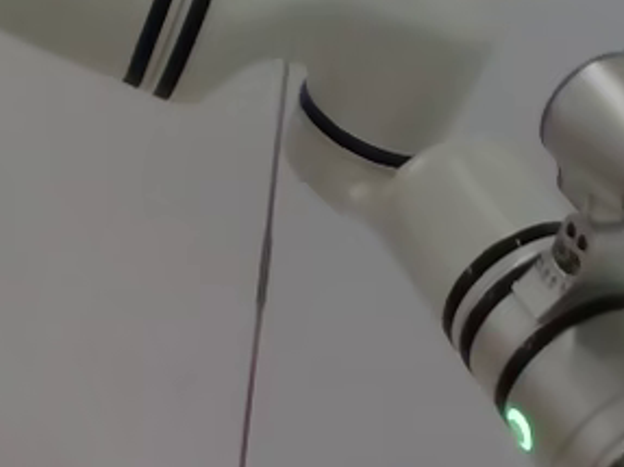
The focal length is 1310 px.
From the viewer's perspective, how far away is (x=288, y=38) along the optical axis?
0.462m

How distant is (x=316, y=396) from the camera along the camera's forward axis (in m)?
0.785

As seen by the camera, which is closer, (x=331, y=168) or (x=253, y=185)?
(x=331, y=168)

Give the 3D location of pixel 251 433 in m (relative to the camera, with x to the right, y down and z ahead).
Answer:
(-0.036, 0.119, 0.779)

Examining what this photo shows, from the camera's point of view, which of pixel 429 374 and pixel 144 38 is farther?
pixel 429 374

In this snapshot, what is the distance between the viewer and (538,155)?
79.4 cm

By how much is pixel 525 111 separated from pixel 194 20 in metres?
0.386

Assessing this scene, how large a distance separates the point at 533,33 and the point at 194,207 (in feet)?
0.743

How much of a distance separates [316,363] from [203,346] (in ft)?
0.225

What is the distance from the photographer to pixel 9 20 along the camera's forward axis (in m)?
0.436

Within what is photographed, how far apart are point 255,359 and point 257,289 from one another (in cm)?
4.2

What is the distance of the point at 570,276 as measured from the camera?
41.0 cm

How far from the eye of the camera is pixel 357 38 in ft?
1.528

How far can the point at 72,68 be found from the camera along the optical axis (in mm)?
738

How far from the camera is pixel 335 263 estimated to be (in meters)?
0.779

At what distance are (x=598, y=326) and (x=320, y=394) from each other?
392 millimetres

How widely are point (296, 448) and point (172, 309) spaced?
0.372 ft

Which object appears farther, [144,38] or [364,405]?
[364,405]

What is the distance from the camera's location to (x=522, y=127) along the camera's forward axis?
2.595 ft

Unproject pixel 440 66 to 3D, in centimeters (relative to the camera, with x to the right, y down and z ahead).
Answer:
(4.6, -6.0, 47.5)

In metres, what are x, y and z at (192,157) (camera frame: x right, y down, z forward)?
(-0.068, -0.043, 0.756)
